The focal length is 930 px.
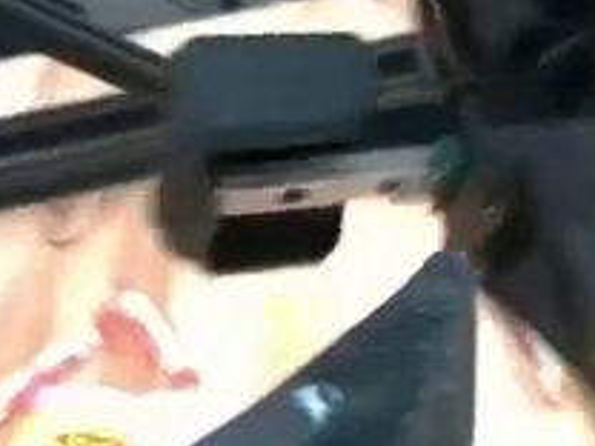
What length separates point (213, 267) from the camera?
214 mm

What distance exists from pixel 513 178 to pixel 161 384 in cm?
29.7

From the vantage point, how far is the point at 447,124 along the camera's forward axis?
0.19 meters

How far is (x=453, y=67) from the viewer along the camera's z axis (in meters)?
0.20

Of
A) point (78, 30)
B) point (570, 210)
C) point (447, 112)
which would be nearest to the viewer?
point (570, 210)

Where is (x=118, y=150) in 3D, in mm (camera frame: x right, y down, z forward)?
(-98, -44, 578)

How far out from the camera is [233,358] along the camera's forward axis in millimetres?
442

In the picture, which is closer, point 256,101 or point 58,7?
point 256,101

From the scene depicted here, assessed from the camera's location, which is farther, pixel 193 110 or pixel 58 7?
pixel 58 7

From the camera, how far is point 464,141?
0.585 ft

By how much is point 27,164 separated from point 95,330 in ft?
0.50

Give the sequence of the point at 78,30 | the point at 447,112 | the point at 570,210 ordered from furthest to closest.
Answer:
the point at 78,30 > the point at 447,112 > the point at 570,210

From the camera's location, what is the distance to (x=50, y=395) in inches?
17.89

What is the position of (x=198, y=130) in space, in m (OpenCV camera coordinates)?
(-0.016, -0.016, 0.169)

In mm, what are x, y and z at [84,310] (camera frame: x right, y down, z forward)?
(-99, 41, 499)

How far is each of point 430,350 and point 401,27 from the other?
1.861ft

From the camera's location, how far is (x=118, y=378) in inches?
17.79

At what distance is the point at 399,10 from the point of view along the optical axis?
0.65 meters

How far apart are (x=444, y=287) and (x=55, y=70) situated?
2.132 feet

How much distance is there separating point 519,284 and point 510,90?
4.0cm

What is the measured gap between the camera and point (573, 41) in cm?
18.5

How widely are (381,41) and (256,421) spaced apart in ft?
1.75

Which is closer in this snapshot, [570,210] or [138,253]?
[570,210]
